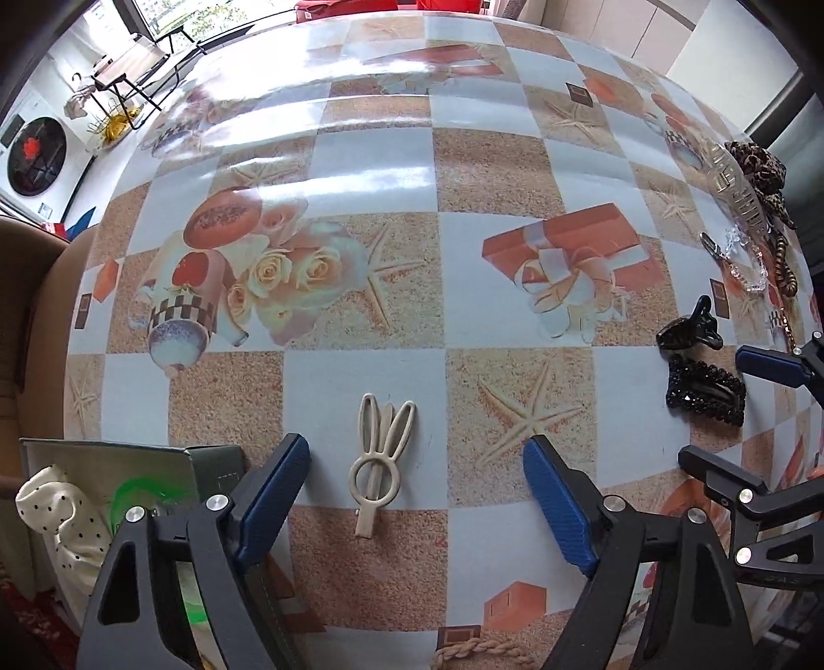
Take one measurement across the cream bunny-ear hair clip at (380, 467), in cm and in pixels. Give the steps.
Real span ≈ 1.7 cm
Endpoints: (354, 463), (399, 471)
Span in pixels = sqrt((399 - 354)^2 + (471 - 463)^2) = 46 px
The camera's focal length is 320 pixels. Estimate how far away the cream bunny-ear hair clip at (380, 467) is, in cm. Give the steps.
Depth = focal length * real span / span in pixels = 320 * 1.7 / 46 = 11.8 cm
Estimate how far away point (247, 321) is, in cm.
12.8
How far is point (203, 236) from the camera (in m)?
0.137
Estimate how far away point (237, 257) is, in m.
0.134
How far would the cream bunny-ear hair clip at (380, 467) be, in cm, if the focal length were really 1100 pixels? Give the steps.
Depth = focal length * real span / span in pixels = 1100 * 1.7 / 46 = 40.7 cm
